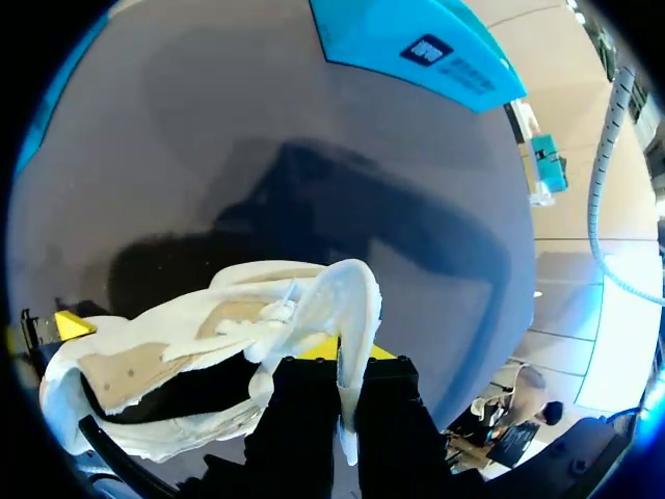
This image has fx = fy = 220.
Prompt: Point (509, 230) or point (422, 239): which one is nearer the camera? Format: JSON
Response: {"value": "point (422, 239)"}

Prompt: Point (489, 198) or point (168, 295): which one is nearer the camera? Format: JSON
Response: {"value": "point (168, 295)"}

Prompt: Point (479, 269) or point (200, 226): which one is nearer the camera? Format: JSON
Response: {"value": "point (200, 226)"}

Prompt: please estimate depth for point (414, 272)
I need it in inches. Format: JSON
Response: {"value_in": 9.5}

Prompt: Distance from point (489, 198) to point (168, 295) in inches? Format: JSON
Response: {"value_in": 19.1}

